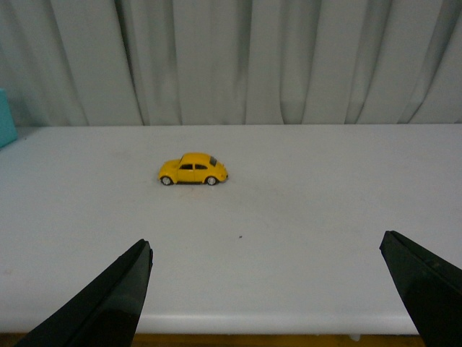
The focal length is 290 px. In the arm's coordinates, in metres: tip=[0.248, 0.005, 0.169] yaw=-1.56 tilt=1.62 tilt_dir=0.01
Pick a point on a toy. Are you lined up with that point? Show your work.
Toy: pixel (196, 168)
Where the gripper would land if it went straight down: below the picture
Error right in the picture ≈ -0.067 m
Error up in the picture ≈ 0.339 m
Picture right, in the arm's axes = (cos(yaw), sin(yaw)) = (cos(-1.56), sin(-1.56)) = (0.011, -1.000)
Picture up, in the arm's axes = (-sin(yaw), cos(yaw)) = (1.000, 0.011)
Move = error right × picture right + error up × picture up = -0.067 × (0.011, -1.000) + 0.339 × (1.000, 0.011) = (0.338, 0.071) m
New position = tip + move = (0.248, 0.005) + (0.338, 0.071) = (0.586, 0.076) m
Length of the move = √(0.338² + 0.071²) = 0.345 m
Lined up (within 0.02 m)? 0.345 ≥ 0.02, so no
